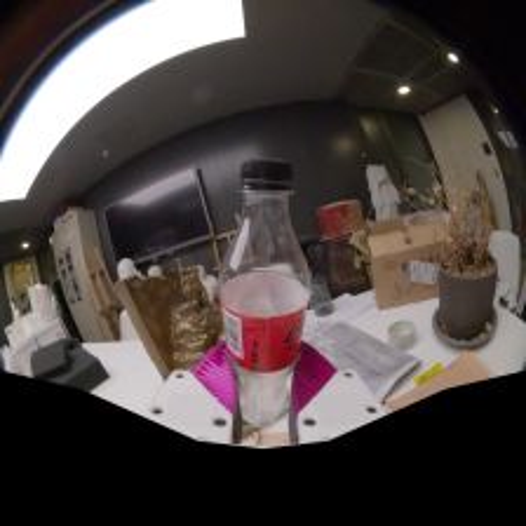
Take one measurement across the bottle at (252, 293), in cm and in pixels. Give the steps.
Real size ≈ 4.2 cm
Edge pixels: (219, 293), (308, 293)
Apparent size = 308 − 219 = 89 px
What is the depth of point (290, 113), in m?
2.090
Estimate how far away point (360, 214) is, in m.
1.859
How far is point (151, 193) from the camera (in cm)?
214.9
